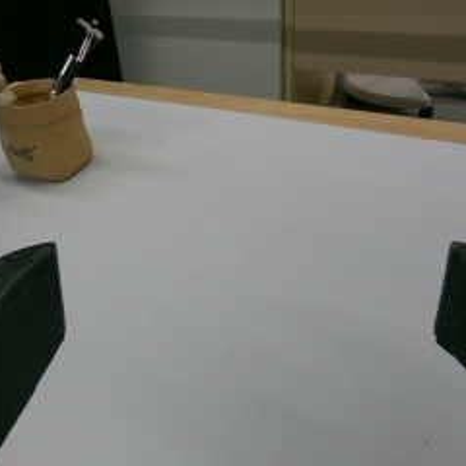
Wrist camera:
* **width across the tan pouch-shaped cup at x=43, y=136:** 7.9 cm
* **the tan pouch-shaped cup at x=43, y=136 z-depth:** 37.5 cm
